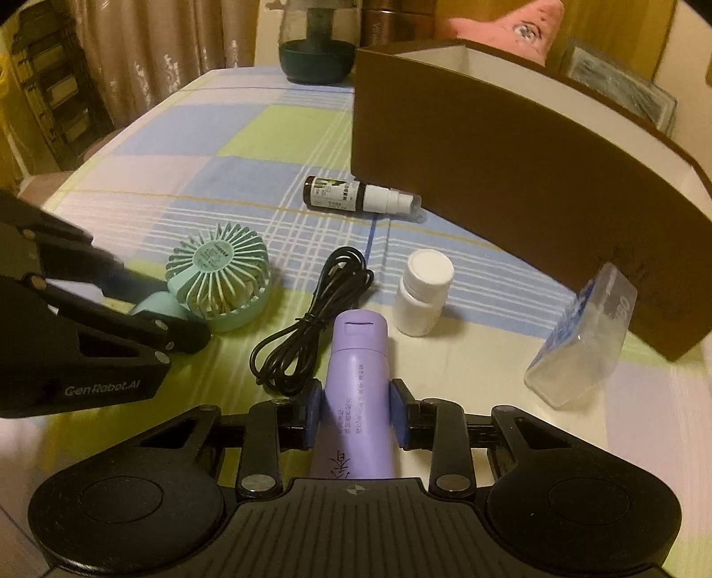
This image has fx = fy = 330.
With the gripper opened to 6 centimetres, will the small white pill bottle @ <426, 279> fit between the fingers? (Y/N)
Y.
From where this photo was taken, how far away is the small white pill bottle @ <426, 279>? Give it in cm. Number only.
15.6
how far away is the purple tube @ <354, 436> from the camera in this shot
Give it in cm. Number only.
11.6
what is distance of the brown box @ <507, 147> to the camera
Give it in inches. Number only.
7.0
